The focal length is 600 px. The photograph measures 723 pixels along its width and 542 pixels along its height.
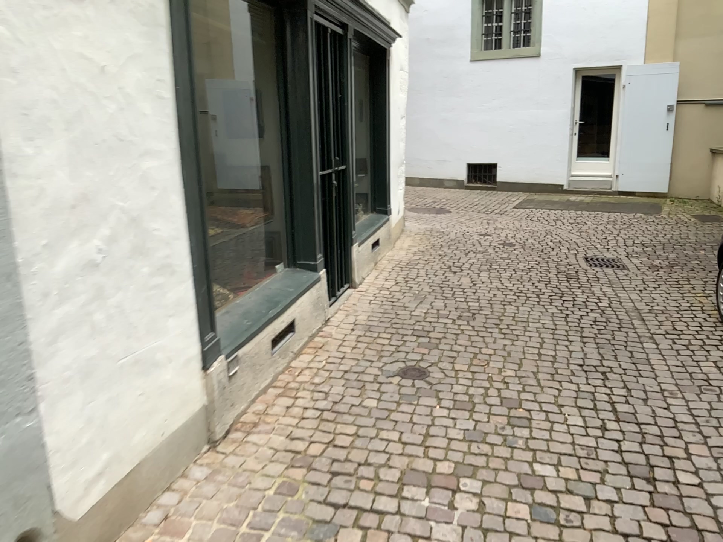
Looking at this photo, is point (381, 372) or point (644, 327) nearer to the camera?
point (381, 372)

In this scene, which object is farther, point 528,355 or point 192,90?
point 528,355

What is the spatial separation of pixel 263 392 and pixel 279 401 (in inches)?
6.2

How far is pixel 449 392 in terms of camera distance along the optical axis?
3.31m

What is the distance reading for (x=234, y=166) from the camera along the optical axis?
4098mm

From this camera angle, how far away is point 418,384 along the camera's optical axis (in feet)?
11.2

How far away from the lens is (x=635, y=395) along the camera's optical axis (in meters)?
3.29

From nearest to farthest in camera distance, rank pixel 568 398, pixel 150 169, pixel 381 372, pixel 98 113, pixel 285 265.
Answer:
pixel 98 113
pixel 150 169
pixel 568 398
pixel 381 372
pixel 285 265

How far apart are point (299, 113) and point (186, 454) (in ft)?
7.86

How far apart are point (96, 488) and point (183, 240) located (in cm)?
101

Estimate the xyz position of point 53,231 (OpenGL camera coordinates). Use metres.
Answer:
(-0.89, 0.12, -1.77)

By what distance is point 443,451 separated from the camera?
8.89ft

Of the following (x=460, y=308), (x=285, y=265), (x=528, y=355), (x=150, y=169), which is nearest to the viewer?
(x=150, y=169)

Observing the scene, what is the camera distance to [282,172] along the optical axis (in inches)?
160

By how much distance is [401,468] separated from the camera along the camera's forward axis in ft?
8.44

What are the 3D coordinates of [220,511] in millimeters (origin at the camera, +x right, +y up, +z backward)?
(-508, -901, -2266)

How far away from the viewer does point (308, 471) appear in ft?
8.34

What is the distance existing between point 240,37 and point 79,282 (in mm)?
2521

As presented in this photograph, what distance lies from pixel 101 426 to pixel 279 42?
108 inches

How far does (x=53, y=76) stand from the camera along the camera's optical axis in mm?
1758

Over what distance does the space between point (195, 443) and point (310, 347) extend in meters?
1.43

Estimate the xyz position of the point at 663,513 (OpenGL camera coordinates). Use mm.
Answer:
(1173, -923, -2295)

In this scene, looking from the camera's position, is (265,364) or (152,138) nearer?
(152,138)
